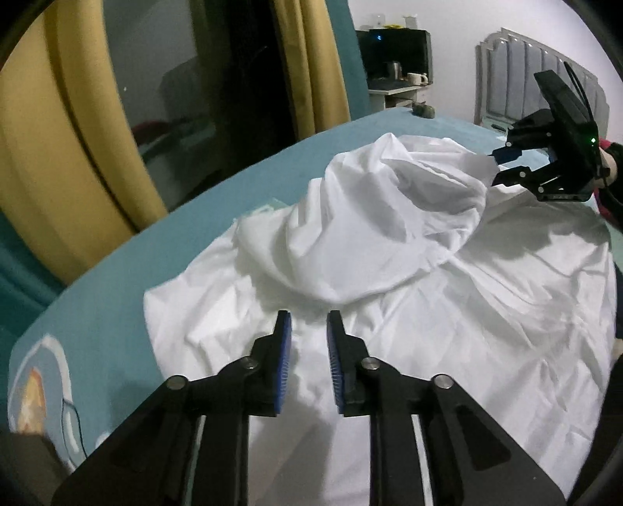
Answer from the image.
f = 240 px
Operator: Is the surface at 308,64 in front of the surface at 334,330, as seen from the camera?
Robot: no
Operator: Who is nearer to the camera, the surface at 438,109 or the surface at 452,239?
Robot: the surface at 452,239
Operator: Looking at this photo, what's the depth of the surface at 359,305?
Robot: approx. 6.3 in
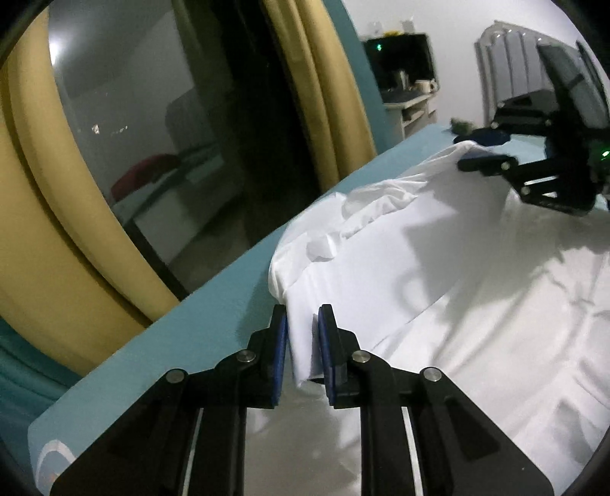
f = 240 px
Operator: Is the surface at 413,324 in front of the surface at 252,152, as seen from the camera?
Robot: yes
Operator: Who is nearer to the camera, the surface at 320,71 or the surface at 400,361?
Robot: the surface at 400,361
Operator: Looking at this photo, what's the depth of the surface at 222,103?
Robot: approx. 29.6 in
